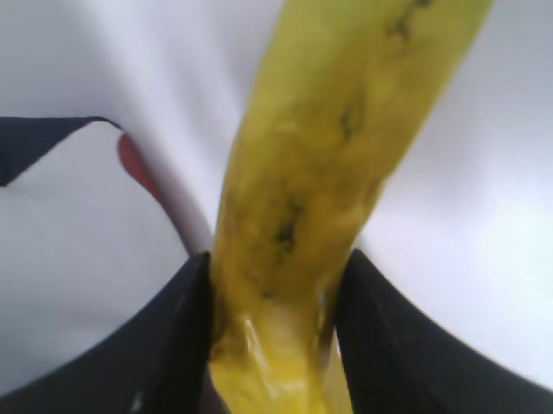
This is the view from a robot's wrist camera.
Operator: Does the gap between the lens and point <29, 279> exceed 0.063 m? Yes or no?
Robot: Yes
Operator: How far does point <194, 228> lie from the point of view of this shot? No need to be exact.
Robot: 21 cm
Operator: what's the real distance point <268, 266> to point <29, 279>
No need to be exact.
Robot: 9 cm
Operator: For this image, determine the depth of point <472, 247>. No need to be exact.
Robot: 15 cm
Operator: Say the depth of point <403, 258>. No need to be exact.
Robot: 17 cm
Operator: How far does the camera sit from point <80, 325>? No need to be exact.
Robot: 14 cm
